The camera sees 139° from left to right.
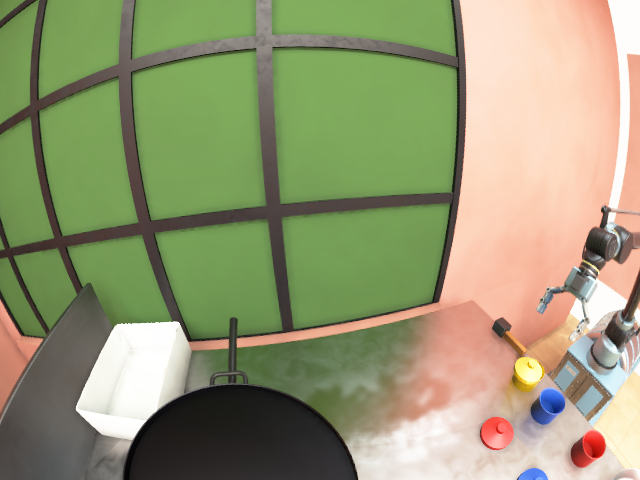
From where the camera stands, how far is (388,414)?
559 millimetres

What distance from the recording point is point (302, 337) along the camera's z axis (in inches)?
34.70

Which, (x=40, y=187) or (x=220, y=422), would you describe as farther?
(x=40, y=187)

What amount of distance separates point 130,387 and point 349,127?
1024 millimetres

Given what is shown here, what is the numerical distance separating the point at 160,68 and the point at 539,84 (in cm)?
138.0

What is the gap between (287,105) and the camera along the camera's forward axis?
2.039 feet

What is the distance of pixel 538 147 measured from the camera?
32.24 inches

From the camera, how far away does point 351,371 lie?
0.704 m

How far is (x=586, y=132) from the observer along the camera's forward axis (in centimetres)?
85.5

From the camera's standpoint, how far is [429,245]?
0.898 m

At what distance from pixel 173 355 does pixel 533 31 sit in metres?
1.782

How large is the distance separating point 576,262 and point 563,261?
0.307 meters

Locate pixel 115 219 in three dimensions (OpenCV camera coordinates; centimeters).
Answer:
(-61.8, -6.2, 62.8)

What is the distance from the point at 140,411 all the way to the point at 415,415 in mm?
757

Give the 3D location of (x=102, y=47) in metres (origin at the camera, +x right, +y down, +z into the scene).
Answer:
(-0.612, -0.542, 0.414)

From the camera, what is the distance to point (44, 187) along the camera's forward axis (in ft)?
1.657

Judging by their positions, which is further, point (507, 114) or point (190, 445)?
point (507, 114)

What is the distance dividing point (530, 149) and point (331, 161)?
0.875 meters

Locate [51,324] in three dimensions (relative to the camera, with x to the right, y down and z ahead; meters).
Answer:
(-1.201, 0.378, 0.692)

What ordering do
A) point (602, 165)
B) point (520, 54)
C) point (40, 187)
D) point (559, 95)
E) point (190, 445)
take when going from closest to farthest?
point (190, 445), point (40, 187), point (520, 54), point (559, 95), point (602, 165)

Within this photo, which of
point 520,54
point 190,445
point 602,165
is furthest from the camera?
point 602,165

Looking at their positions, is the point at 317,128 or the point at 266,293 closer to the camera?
the point at 317,128

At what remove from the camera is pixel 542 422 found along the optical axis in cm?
40.5
